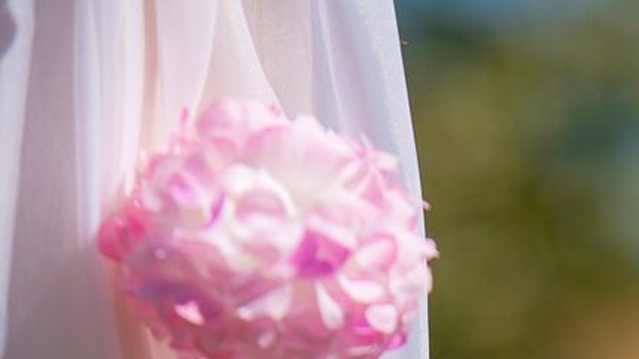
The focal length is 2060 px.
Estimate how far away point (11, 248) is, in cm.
95.6
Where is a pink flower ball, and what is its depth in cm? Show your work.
Position in the image: (271, 246)
Endpoints: (119, 207), (429, 288)
Size in pixels = √((429 - 119)² + (288 - 207)²) = 320 px
Physical size ≈ 14.0 cm
Depth = focal length · physical size / size in pixels = 2060 · 14.0 / 320 = 90.1 cm
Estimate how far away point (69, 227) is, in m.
0.967
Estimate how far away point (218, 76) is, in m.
1.054
